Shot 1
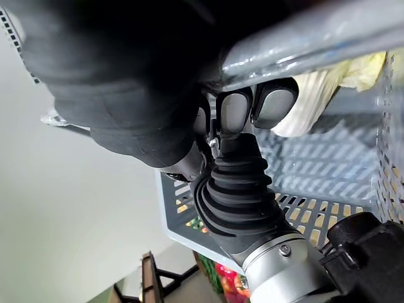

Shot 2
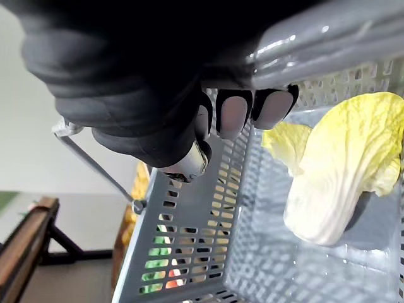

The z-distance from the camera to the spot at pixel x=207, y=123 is 10.1 cm.
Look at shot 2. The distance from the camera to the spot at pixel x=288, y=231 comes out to 26.5 cm.
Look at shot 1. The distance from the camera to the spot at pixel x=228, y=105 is 9.5 cm.
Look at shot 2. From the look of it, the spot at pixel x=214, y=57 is 6.3 cm from the camera.
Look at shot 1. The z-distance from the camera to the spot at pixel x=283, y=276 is 11.3 cm.
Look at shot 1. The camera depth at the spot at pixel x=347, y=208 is 27.9 cm.
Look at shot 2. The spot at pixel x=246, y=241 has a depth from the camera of 30.3 cm.
